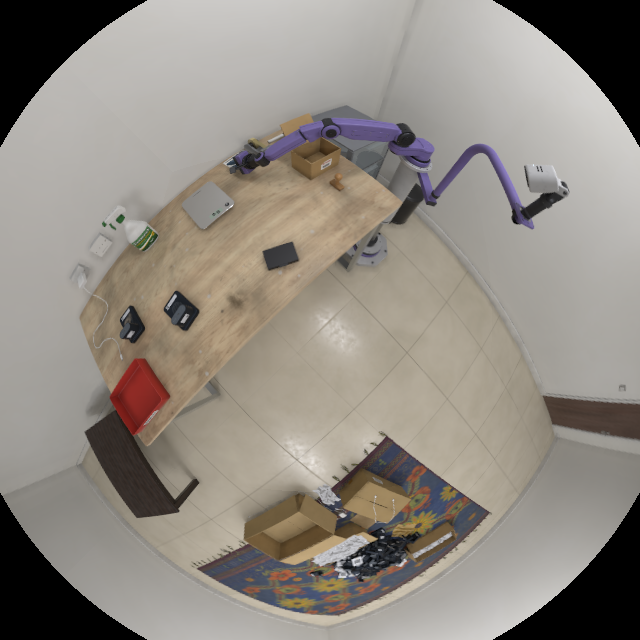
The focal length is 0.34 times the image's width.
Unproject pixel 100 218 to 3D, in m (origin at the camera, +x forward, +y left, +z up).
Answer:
(0.477, 0.859, 0.397)

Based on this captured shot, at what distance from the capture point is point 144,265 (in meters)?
0.690

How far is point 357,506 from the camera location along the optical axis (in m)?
1.207

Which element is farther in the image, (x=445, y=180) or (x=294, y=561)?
(x=294, y=561)

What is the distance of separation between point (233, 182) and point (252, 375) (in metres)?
1.252

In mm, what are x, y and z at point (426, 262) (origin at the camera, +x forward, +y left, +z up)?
(1729, -938, 507)

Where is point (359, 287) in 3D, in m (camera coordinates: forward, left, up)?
(1.652, -0.303, 0.250)

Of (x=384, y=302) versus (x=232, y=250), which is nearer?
(x=232, y=250)

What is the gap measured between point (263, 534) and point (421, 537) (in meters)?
1.672

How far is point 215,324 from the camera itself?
683mm

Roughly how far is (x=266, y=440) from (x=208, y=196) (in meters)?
1.597

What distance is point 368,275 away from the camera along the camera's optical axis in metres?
1.671

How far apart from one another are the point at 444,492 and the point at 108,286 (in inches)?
118.29

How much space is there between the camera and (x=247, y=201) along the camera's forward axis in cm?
75.2

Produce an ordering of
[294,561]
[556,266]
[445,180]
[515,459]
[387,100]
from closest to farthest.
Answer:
[445,180] → [556,266] → [387,100] → [294,561] → [515,459]

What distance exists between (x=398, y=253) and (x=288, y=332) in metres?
1.117

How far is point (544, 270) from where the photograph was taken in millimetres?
1001

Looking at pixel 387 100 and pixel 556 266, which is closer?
pixel 556 266

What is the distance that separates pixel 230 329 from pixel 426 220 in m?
1.934

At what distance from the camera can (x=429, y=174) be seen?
1.332 m

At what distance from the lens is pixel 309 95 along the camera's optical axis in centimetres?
70.5

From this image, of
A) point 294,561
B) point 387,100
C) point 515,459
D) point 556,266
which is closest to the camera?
point 556,266

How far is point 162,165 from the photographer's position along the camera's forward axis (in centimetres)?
55.6
